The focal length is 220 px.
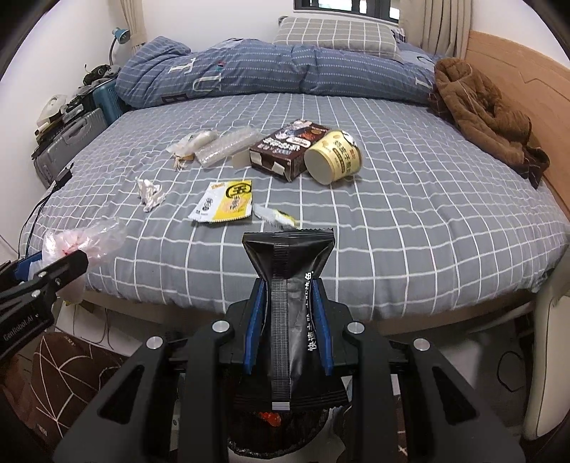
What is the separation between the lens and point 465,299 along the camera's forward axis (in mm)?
246

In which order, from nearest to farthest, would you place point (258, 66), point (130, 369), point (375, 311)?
point (130, 369) → point (375, 311) → point (258, 66)

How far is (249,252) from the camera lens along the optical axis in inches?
5.33

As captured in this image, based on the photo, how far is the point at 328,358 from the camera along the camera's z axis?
0.064m

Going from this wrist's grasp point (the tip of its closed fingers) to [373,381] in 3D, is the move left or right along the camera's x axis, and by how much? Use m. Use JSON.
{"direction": "right", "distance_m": 0.023}

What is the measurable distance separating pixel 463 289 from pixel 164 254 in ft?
1.421

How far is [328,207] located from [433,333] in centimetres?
68.8

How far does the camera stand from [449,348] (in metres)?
0.570

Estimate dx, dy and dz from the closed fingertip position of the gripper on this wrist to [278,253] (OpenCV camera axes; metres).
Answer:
(-0.009, -0.024, 0.004)

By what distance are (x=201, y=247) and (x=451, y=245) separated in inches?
14.05

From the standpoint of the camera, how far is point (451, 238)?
273 mm

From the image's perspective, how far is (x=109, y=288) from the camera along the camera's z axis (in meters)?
0.268

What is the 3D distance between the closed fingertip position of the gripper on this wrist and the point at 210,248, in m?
0.171

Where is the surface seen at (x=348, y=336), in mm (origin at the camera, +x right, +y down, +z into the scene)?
(21, 37, 71)

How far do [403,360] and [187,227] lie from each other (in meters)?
0.297

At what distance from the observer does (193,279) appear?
0.836 feet

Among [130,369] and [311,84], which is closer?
[130,369]

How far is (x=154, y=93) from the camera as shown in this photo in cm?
77.8

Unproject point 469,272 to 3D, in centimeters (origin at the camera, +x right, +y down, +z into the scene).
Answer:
(26.7, 6.1, 24.5)

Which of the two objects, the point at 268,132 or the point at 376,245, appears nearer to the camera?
the point at 376,245

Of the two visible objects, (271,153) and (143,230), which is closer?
(143,230)

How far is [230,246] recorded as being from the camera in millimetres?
266

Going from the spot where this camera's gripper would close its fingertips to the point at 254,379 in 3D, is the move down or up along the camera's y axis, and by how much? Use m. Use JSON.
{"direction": "down", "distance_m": 0.030}

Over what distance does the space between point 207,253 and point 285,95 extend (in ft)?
2.536

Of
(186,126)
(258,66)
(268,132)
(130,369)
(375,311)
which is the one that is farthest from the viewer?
(258,66)

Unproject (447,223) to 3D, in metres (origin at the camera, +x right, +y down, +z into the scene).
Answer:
(0.256, -0.015, 0.292)

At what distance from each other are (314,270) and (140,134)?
0.816m
